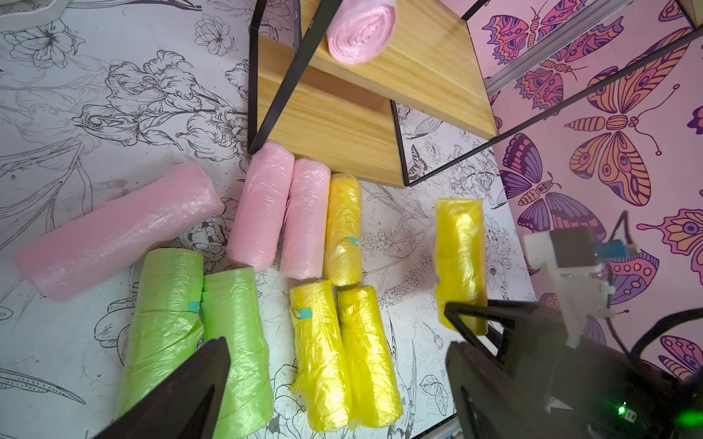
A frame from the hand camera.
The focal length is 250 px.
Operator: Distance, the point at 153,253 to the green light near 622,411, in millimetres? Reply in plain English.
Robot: Straight-line distance, the point at 153,253 to the green light near 622,411: 376 mm.
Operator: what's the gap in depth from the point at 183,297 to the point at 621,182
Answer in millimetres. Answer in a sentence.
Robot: With the point at 183,297 set to zero depth, the point at 621,182 sits at 336 mm.
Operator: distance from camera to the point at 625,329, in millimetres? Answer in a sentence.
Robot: Seen from the camera, the point at 625,329 lies at a depth of 532 mm.
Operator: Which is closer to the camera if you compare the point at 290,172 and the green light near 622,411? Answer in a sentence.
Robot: Between the green light near 622,411 and the point at 290,172, the nearer to the camera turns out to be the green light near 622,411.
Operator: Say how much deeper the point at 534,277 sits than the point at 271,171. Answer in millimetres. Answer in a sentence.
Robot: Seen from the camera, the point at 534,277 lies further off than the point at 271,171 by about 375 mm.
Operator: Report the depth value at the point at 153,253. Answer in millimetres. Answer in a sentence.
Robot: The camera depth at the point at 153,253 is 214 mm.
